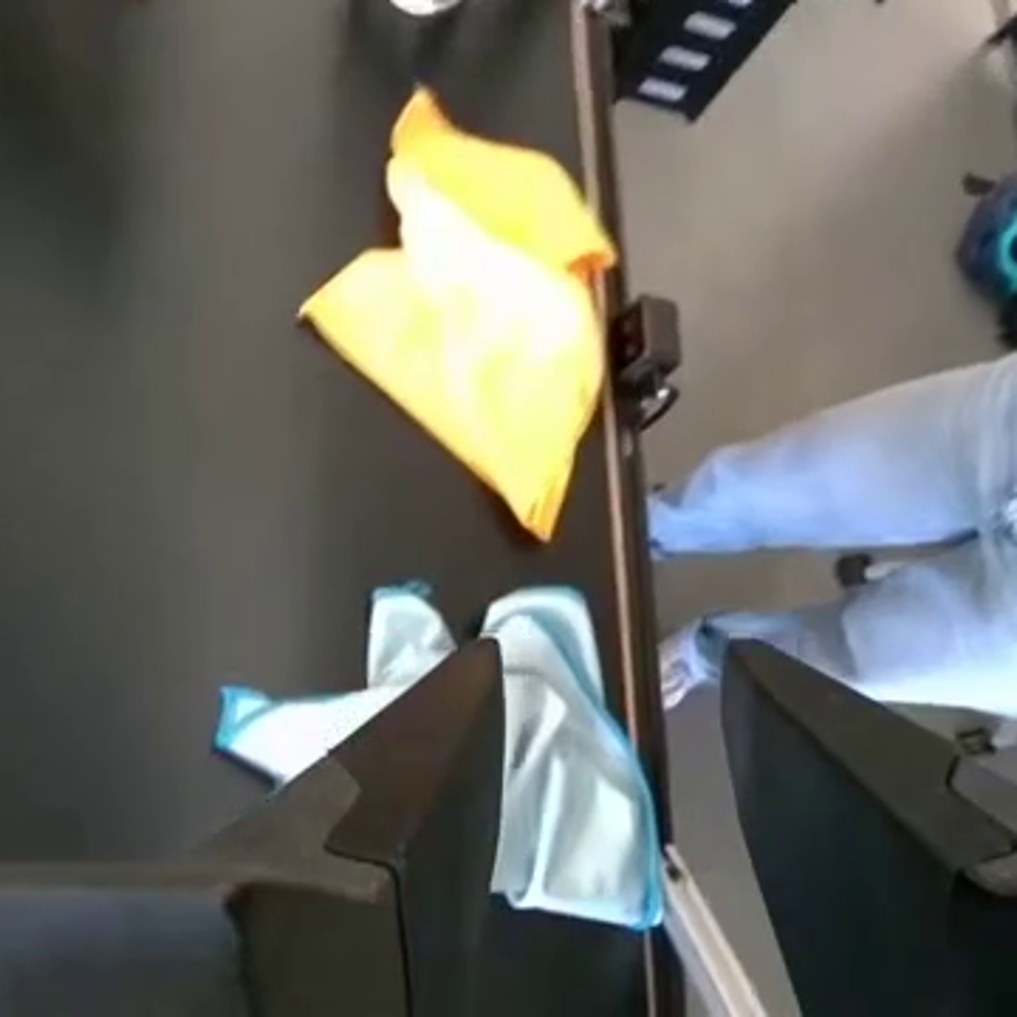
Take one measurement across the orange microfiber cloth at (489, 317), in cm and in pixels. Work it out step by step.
Real span ≈ 16.6 cm
Edge pixels: (364, 254), (604, 376)
Span in the image = sqrt((604 - 364)^2 + (376 - 254)^2) = 269 px
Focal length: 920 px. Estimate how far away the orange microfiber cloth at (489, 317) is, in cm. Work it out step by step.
Distance from the camera = focal length * real span / span in the image = 920 * 16.6 / 269 = 56.8 cm
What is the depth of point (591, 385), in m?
0.577
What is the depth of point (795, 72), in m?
2.020
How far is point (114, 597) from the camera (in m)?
0.461
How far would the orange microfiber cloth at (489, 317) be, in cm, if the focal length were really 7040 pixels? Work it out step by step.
Distance from the camera = focal length * real span / span in the image = 7040 * 16.6 / 269 = 434.4 cm
